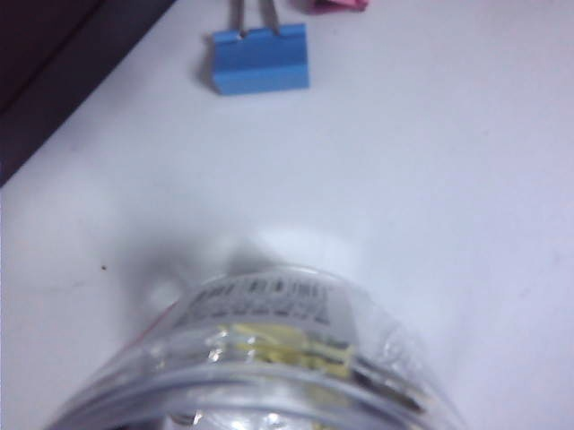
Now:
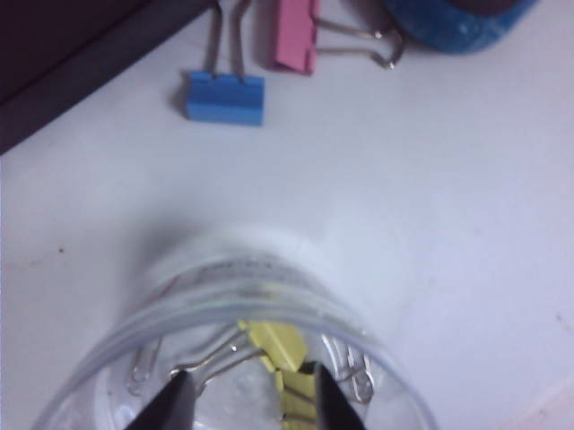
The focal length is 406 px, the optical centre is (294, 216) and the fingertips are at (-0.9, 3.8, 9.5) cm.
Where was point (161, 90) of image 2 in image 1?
[183, 64]
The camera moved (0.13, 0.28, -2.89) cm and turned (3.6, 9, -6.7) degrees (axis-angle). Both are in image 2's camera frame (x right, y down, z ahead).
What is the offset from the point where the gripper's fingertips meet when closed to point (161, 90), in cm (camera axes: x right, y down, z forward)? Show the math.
Match in image 1: (183, 64)
Lens distortion: small
Corrected for the turn = (183, 64) rotated by (-3.6, -9, 6.7) degrees = (133, 69)
Parallax in x = 133 - 161 = -28 px
Pixels from centre = 133 - 294 = -161 px
Depth = (focal length * move right - pixels from centre * move ahead) / parallax = (406 * 0.13 - (-161) * (-2.89)) / (-28) = (52.78 - 465.29) / (-28) = -412.51 / (-28) = 14.7 cm
Right of the camera = (x - centre x) * depth / focal length = (161 - 294) * 14.7 / 406 = -4.8 cm
Down from the camera = (y - centre y) * depth / focal length = (90 - 216) * 14.7 / 406 = -4.6 cm
From the fingertips = (right, down, depth) - fingertips = (-4.8, -4.6, 14.7) - (-0.9, 3.8, 9.5) = (-3.9, -8.4, 5.2) cm
Is that point where the fingertips would close? no
